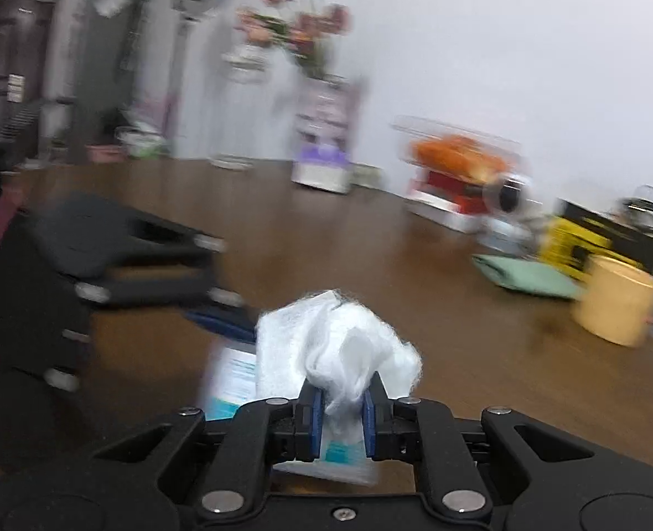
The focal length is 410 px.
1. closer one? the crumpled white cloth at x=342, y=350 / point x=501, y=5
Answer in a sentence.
The crumpled white cloth at x=342, y=350 is nearer the lens.
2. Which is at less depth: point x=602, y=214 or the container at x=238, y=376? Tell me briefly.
Closer: the container at x=238, y=376
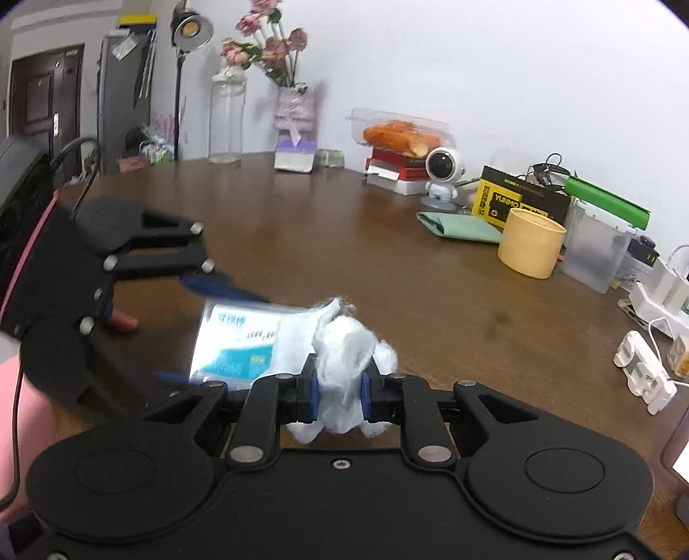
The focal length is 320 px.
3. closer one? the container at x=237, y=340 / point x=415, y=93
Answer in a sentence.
The container at x=237, y=340 is nearer the lens.
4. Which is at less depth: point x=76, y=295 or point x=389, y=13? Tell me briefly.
Closer: point x=76, y=295
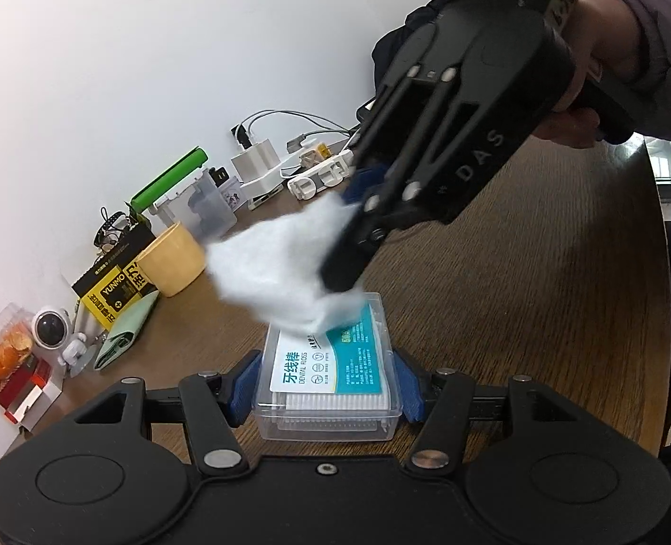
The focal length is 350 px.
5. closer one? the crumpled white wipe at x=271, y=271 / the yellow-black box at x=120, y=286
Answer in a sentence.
The crumpled white wipe is nearer the lens.
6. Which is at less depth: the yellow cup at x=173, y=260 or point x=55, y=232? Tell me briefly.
Closer: the yellow cup at x=173, y=260
